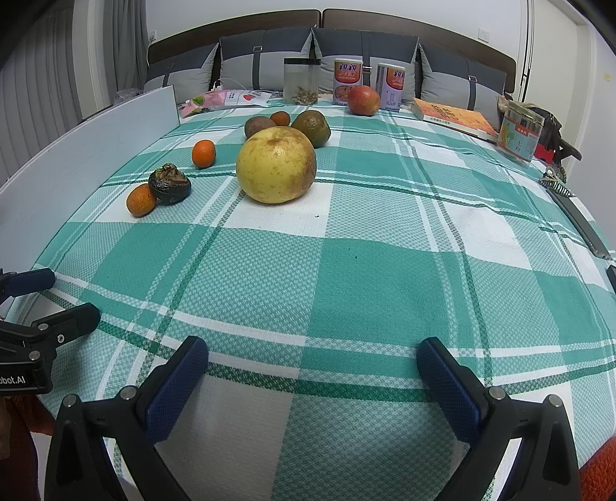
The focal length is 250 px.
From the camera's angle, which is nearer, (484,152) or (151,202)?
(151,202)

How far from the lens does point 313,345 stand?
0.108 m

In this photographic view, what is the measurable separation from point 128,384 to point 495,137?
69.8 cm

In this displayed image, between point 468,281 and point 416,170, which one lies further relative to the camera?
point 416,170

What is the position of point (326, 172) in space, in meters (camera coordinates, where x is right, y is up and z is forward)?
(0.018, 0.076, 0.233)

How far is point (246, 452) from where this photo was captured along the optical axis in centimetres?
7.1

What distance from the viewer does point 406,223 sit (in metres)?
0.175

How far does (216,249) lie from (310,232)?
6.4cm

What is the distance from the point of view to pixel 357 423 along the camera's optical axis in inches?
3.20

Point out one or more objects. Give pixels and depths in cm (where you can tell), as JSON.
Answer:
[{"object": "small box", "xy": [520, 132]}, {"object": "pomelo", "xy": [275, 165], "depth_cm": 16.3}, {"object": "clear jar", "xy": [301, 81]}, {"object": "dark strip", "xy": [576, 220]}, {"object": "book", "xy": [452, 116], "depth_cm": 44.9}]

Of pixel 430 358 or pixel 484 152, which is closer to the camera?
pixel 430 358

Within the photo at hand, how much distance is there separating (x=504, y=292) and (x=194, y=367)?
0.613 feet

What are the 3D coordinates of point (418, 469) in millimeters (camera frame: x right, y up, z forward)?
(45, -87, 63)

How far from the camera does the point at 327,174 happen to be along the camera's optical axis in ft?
0.750

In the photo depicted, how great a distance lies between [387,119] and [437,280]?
1.324ft

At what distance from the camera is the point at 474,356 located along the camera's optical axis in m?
0.098

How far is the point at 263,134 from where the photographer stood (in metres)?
0.177

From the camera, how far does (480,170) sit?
0.271 meters
